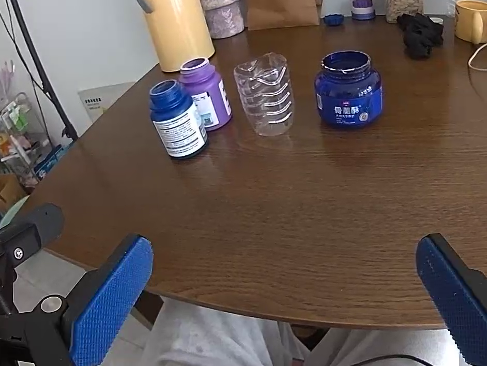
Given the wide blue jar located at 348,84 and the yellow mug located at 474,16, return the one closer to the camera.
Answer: wide blue jar
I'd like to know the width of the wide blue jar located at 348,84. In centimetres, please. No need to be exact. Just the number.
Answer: 8
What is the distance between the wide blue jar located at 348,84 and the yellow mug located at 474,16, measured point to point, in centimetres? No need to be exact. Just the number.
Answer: 39
